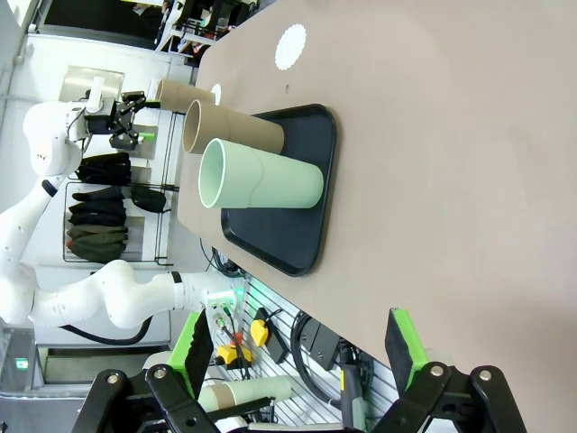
The actual length of the mint cup @ (x=241, y=176) is close to 17.0cm.
To grasp the mint cup @ (x=241, y=176), the gripper must open about 7.2cm.
